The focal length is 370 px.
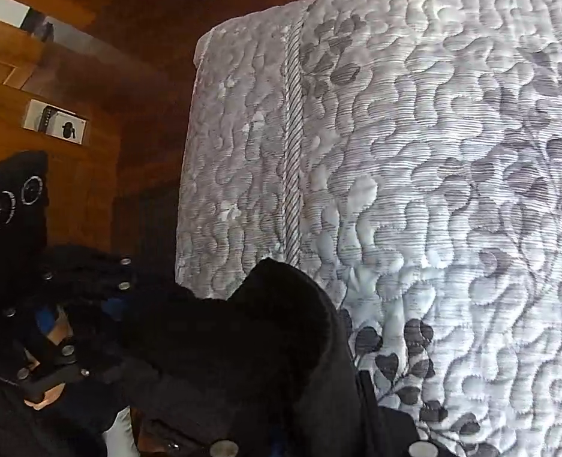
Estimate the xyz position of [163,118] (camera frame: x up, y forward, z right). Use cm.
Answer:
(42.0, 129.3, -44.0)

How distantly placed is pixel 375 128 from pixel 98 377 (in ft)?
0.791

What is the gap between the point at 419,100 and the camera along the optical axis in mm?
252

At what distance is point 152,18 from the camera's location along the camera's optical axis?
63.39 inches

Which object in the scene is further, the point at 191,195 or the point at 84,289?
the point at 191,195

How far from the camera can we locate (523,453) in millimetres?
177

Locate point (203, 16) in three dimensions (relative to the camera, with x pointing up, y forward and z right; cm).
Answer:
(93.2, 139.3, -35.3)

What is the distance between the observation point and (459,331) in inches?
8.53

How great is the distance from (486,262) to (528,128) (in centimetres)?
10.4

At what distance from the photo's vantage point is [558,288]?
18.9 centimetres

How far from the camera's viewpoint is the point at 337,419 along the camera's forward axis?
84 millimetres

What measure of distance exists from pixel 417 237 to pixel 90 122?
1560 mm

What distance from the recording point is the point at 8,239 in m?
0.159

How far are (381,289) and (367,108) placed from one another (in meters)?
0.139

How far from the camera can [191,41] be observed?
1390 mm

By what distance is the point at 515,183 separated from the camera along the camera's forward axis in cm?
21.2

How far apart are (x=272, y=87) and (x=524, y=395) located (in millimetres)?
328

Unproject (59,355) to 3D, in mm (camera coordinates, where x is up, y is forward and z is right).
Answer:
(-53, 144, -106)

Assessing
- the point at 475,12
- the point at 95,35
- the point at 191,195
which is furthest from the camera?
the point at 95,35

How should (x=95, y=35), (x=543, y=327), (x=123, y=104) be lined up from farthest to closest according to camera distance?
(x=95, y=35) → (x=123, y=104) → (x=543, y=327)

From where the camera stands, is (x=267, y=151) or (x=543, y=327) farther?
(x=267, y=151)

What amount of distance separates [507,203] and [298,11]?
274 mm

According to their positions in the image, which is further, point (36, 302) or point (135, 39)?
point (135, 39)
